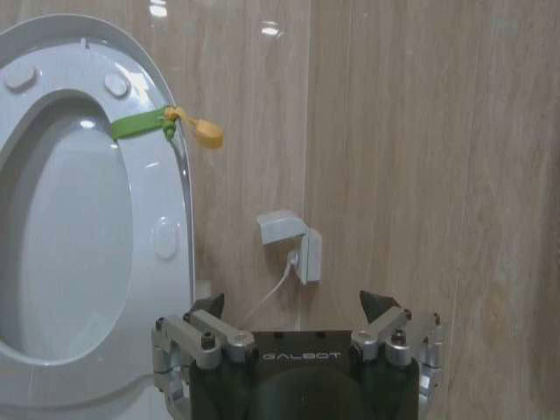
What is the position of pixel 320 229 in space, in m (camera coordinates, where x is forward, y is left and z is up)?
(0.744, -0.094, -0.031)

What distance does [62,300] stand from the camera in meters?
0.428

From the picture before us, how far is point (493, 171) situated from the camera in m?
0.292

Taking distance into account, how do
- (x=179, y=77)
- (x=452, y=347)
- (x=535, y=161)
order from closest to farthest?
(x=535, y=161) → (x=452, y=347) → (x=179, y=77)

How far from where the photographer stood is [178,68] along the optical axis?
714 mm

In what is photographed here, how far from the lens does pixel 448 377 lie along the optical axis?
341 mm

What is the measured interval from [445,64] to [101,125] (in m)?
0.509

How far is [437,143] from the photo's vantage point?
1.195 ft

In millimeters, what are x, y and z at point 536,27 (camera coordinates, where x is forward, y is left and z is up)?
(254, -225, 125)

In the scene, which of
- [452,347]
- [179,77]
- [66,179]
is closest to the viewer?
[452,347]

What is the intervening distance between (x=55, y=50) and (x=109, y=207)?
20.4cm

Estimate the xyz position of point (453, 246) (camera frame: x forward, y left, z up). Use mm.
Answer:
(339, -202, -29)

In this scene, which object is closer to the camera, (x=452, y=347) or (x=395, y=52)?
(x=452, y=347)

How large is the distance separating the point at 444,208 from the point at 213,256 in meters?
0.552

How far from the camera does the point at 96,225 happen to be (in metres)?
0.445

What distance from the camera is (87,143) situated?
17.74 inches

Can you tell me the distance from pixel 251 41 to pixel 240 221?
0.360 m

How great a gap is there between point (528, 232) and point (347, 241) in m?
0.359

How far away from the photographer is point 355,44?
22.71 inches

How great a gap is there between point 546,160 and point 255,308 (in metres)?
0.636

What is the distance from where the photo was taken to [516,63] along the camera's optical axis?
270mm

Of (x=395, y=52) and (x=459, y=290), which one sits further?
(x=395, y=52)
